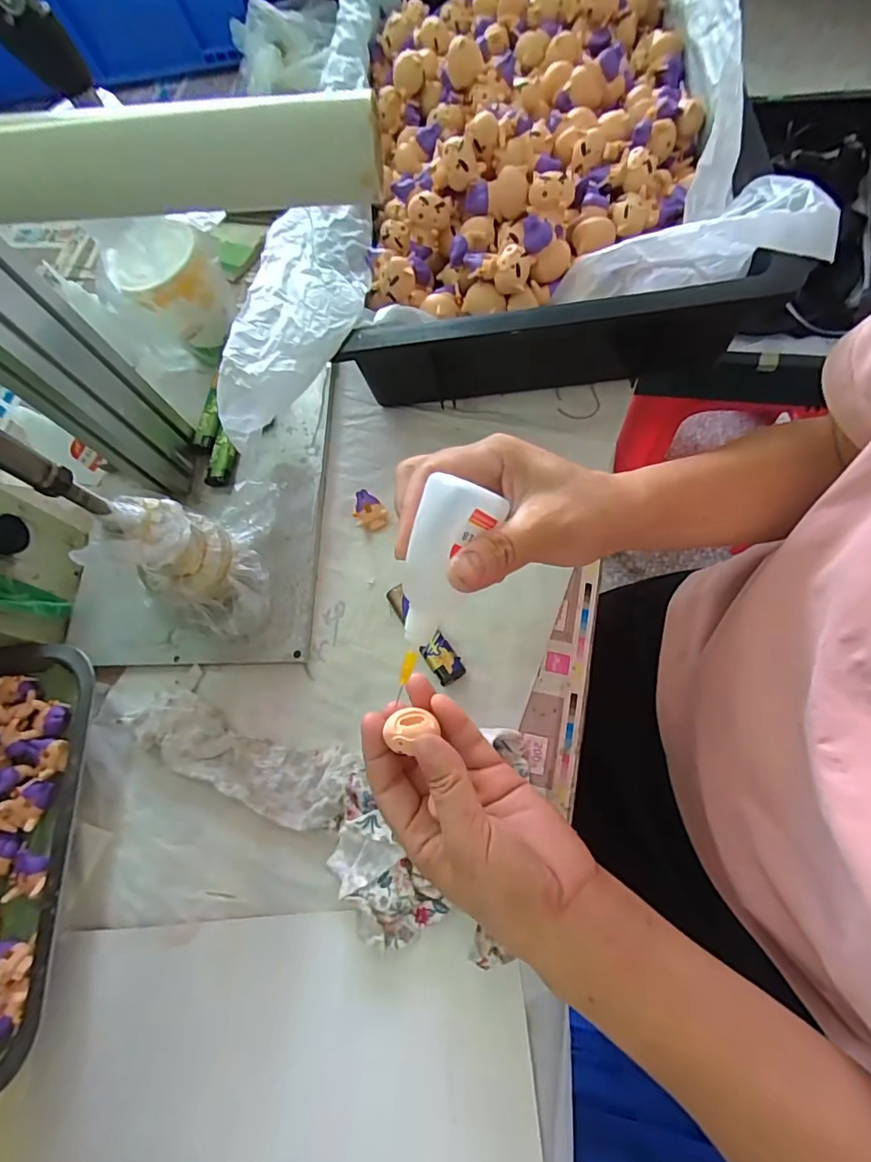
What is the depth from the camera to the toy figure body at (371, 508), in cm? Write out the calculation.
Edges: (368, 491), (368, 532)
Physical size across the line of sight ≈ 3.3 cm
Size in the image = 532 − 491 = 41 px
Focal length ≈ 510 px
Depth = focal length × physical size ÷ size in the image = 510 × 3.3 ÷ 41 = 41.0 cm
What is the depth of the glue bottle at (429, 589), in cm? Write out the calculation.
Edges: (509, 509), (398, 697)
Physical size across the line of sight ≈ 10.3 cm
Size in the image = √((509 − 398)² + (697 − 509)²) = 218 px
Depth = focal length × physical size ÷ size in the image = 510 × 10.3 ÷ 218 = 24.1 cm
